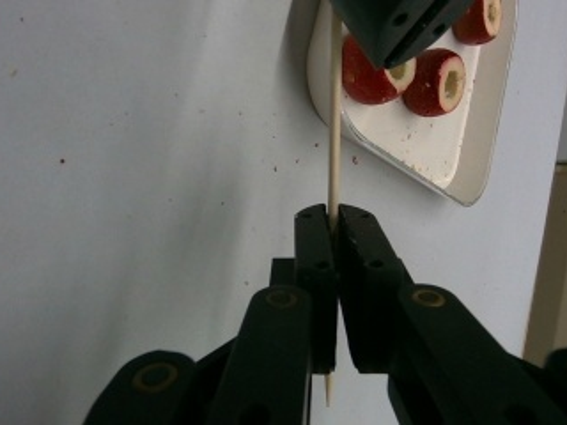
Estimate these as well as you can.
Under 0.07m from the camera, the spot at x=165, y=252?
Nope.
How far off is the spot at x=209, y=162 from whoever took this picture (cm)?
Roughly 12.1cm from the viewpoint.
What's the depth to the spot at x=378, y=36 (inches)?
Somewhere near 2.7in.
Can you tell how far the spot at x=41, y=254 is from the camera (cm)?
Somewhere near 9.3cm.
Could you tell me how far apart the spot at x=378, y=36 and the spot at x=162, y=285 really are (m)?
I get 0.088m.
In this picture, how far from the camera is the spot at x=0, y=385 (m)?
It's 0.091m away.
